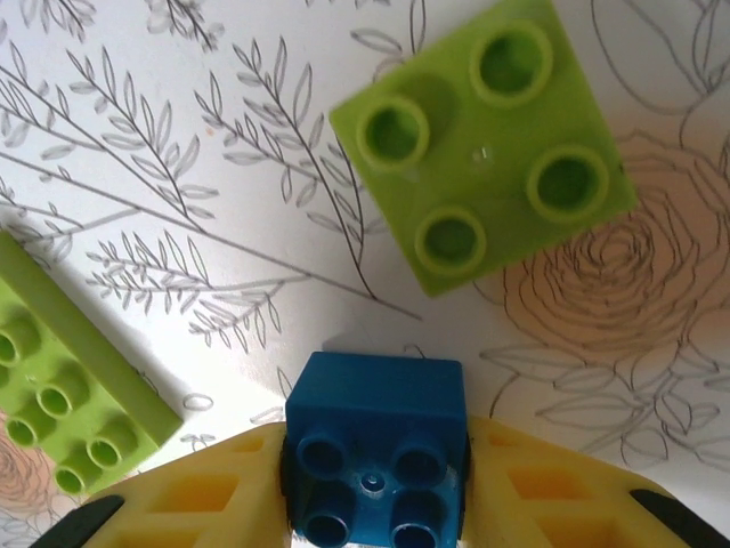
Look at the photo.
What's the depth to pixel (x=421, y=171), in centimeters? 6.1 centimeters
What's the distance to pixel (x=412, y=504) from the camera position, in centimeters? 7.8 centimeters
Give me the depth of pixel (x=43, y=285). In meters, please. 0.104 meters
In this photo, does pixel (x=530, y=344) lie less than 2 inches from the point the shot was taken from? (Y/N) N
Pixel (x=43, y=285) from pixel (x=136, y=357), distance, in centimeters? 2.7 centimeters
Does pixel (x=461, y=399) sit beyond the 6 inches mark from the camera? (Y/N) N
